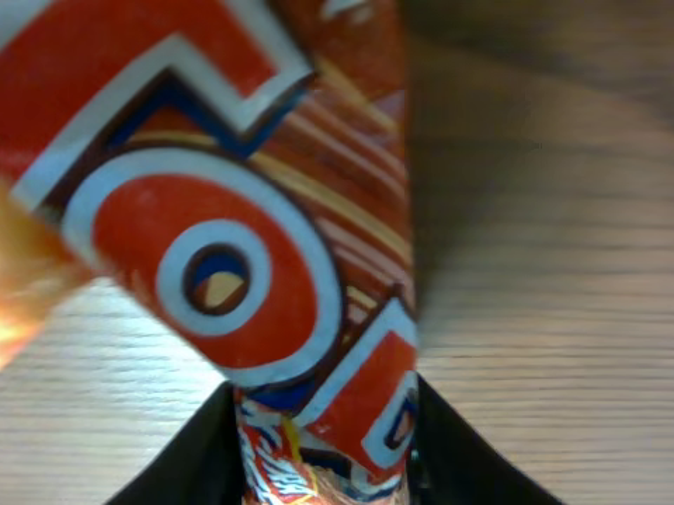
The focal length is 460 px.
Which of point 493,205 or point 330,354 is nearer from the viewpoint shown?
point 330,354

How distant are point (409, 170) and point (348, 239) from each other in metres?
0.025

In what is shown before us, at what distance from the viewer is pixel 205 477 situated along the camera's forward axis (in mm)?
64

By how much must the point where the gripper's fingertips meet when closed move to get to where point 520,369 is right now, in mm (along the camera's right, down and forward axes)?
(50, -6, 18)

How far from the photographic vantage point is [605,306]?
0.104 meters

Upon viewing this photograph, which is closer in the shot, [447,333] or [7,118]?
[7,118]

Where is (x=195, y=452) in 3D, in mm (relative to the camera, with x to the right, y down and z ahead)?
(-21, 29, 65)

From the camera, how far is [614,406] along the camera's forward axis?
0.410 feet

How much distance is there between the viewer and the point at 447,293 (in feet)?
0.320

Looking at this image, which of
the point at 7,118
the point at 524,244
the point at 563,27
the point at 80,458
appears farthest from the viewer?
the point at 80,458

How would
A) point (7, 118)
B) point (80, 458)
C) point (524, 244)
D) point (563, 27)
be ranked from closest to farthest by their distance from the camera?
point (7, 118)
point (563, 27)
point (524, 244)
point (80, 458)

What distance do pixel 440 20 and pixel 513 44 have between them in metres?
0.012

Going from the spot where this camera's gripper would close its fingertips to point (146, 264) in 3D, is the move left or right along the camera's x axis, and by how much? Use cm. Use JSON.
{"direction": "left", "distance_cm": 1.9}

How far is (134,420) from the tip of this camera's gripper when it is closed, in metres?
0.048

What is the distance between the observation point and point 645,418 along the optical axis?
13.0 centimetres

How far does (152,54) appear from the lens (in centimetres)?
5.1

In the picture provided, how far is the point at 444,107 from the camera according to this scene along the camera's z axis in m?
0.076

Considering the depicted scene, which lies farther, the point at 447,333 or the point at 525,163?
the point at 447,333

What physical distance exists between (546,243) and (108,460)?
0.395 ft

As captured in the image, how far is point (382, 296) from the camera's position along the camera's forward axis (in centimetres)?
6.8

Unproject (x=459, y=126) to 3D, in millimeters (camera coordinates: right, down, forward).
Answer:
(21, -21, 78)

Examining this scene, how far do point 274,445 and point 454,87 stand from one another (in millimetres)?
63

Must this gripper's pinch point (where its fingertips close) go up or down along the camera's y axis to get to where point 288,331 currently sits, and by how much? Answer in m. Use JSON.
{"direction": "up", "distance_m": 0.023}

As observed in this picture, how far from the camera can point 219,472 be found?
71mm

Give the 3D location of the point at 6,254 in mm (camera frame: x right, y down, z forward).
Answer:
(-46, 0, 60)
